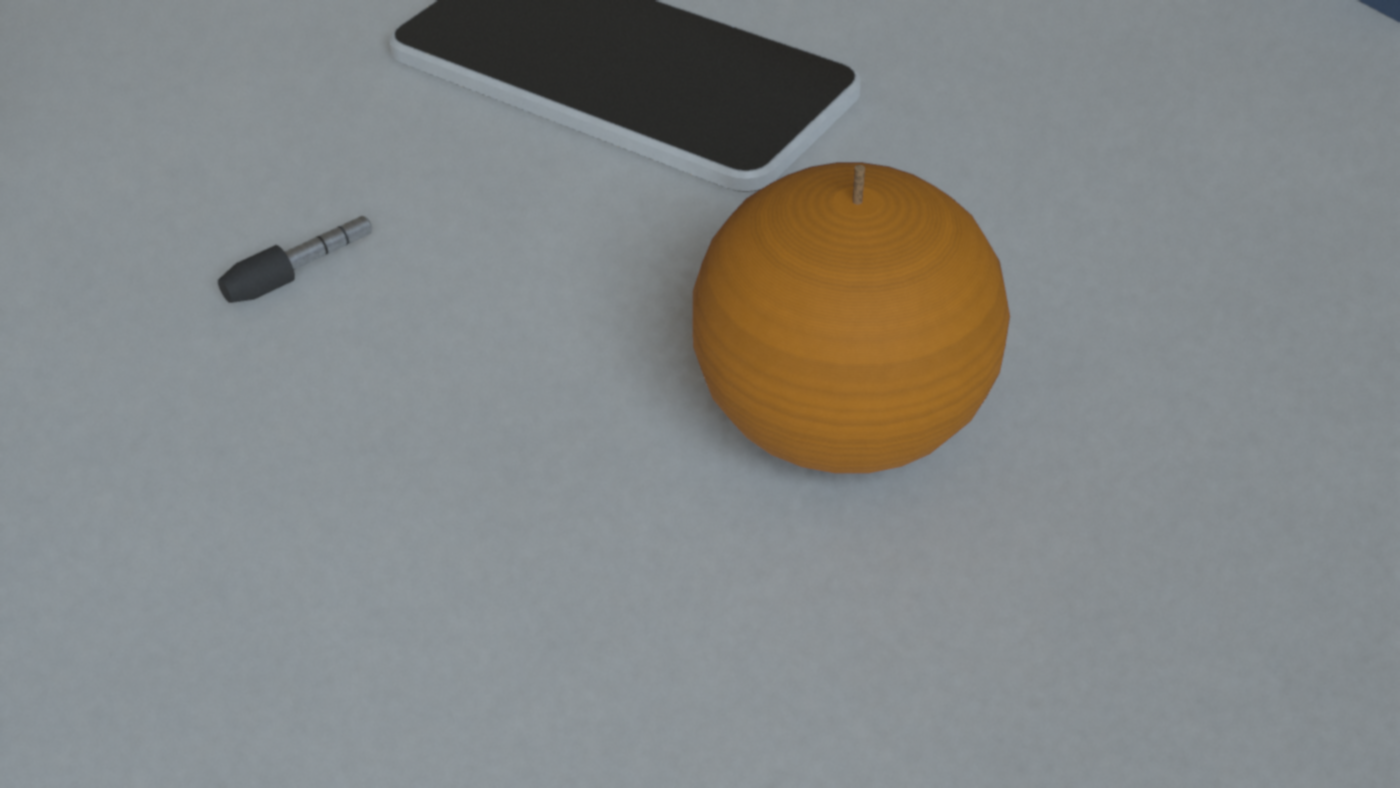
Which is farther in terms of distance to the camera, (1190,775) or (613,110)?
(613,110)

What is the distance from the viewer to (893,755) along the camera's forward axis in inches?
15.80

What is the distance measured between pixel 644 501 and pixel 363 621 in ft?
0.264

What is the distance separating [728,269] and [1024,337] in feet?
0.384

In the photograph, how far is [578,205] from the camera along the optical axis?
555 millimetres

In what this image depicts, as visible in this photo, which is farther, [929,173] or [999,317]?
[929,173]

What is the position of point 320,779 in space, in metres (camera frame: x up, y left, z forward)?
(-0.089, 0.088, 0.397)

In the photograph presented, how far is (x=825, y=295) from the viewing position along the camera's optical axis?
1.364 ft

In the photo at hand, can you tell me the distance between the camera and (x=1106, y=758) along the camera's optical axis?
1.314ft

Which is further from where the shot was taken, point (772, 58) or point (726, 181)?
point (772, 58)

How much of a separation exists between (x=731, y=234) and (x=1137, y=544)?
0.133 metres

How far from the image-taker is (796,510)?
458 mm

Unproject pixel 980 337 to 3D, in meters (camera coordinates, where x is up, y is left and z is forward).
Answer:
(0.014, -0.070, 0.427)

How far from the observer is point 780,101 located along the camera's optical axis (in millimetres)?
583

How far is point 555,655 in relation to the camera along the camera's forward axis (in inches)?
16.66

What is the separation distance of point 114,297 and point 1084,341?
0.956 feet

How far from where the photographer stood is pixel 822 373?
0.418 metres
